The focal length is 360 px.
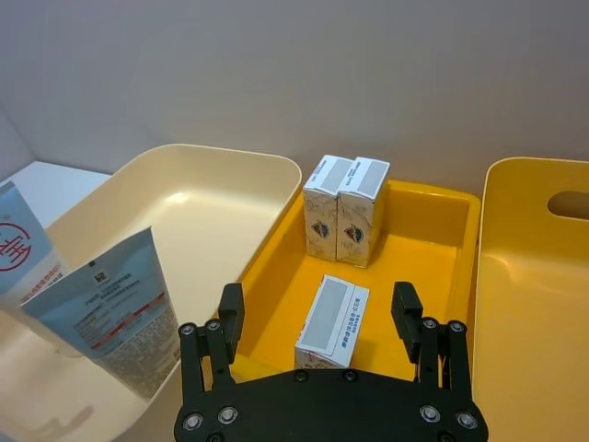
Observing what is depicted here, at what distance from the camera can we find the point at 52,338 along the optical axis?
0.335 m

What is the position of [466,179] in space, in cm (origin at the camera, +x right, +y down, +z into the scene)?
(17.1, -4.2, 36.2)

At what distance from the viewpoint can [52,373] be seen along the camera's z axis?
1.153 ft

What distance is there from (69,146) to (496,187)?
2.162ft

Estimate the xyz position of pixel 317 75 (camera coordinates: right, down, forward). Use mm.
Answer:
(21, -144, 355)

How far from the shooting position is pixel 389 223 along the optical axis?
41.5 centimetres

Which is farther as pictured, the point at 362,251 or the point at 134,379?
the point at 362,251

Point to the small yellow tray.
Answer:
[444,199]

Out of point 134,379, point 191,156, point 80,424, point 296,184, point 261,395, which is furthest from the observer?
point 191,156

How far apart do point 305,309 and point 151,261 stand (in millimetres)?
179

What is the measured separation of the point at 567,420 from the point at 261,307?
25.5 cm

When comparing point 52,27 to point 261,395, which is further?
point 52,27

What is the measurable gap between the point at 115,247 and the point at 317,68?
0.249 m

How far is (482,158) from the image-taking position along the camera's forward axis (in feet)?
1.121

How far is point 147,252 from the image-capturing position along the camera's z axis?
22.8 centimetres

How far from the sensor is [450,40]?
0.946ft

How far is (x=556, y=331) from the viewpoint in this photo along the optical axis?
1.043 feet

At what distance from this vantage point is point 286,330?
350 mm
